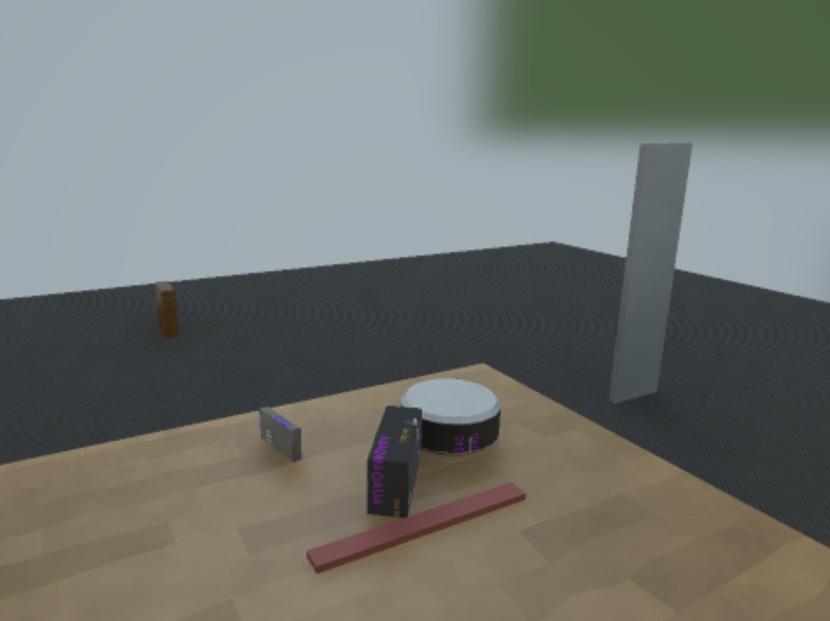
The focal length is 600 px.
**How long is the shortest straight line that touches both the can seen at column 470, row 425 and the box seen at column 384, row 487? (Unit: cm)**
0.5 cm

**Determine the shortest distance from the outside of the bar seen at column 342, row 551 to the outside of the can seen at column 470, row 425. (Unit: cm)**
5.0 cm

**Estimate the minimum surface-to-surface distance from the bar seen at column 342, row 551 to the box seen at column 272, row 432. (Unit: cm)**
10.9 cm

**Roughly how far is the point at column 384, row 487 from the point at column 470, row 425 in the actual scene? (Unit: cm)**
10.4 cm

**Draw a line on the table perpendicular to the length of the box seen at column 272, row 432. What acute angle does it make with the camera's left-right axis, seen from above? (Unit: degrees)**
43 degrees

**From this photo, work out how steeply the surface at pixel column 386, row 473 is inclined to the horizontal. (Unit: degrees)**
90 degrees

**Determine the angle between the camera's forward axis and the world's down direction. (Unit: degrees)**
73 degrees

